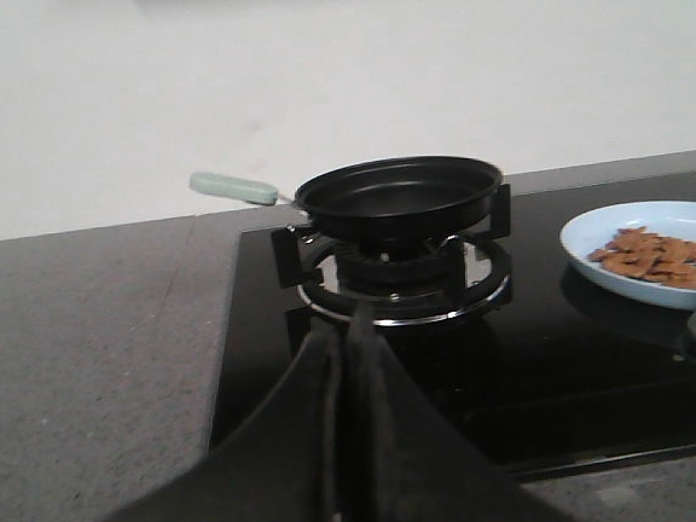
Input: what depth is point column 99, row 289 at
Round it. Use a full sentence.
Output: Along the camera's viewing axis, point column 99, row 289 is 57 centimeters out.
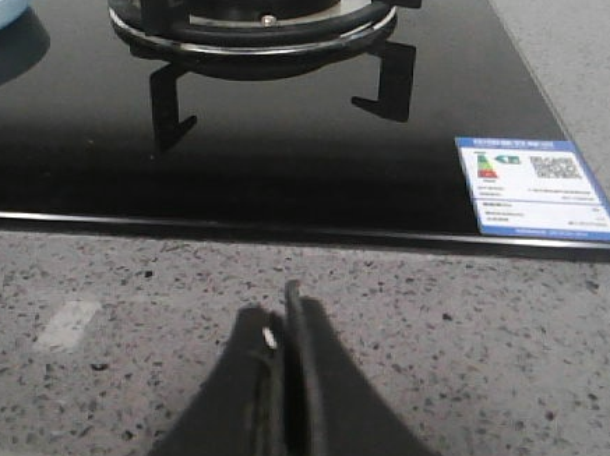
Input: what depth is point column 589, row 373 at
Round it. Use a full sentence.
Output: Along the camera's viewing axis, point column 589, row 373 is 19 centimeters out.
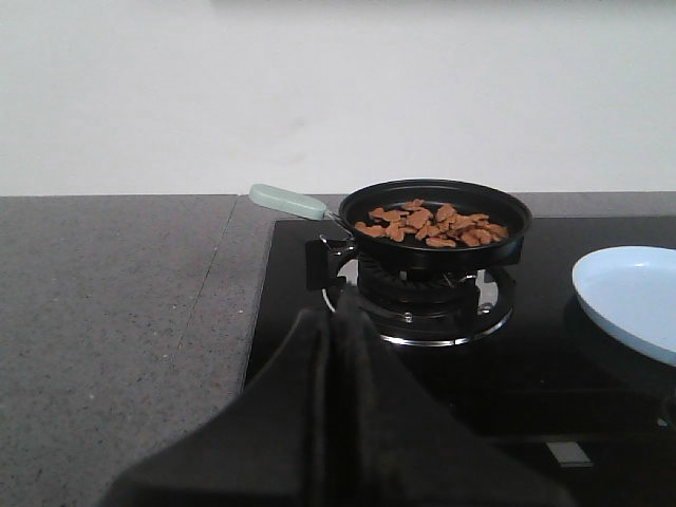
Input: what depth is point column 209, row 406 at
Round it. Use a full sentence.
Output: Along the camera's viewing axis, point column 209, row 406 is 37 centimeters out.
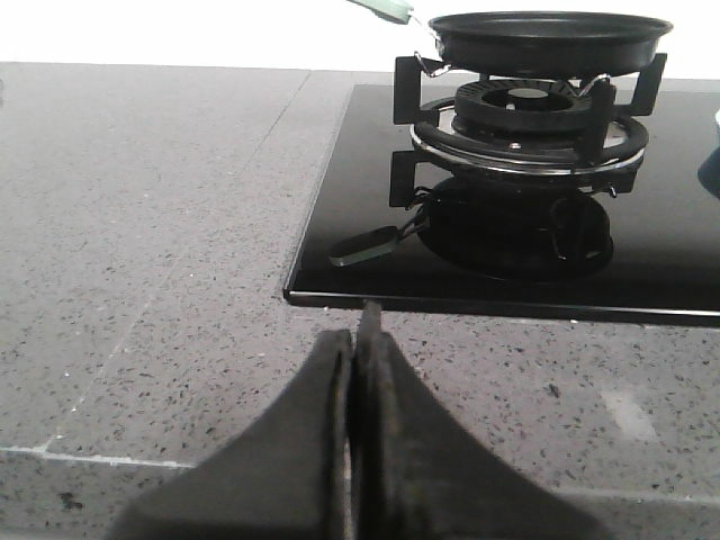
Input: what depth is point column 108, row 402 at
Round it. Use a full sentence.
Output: Along the camera's viewing axis, point column 108, row 402 is 19 centimeters out.
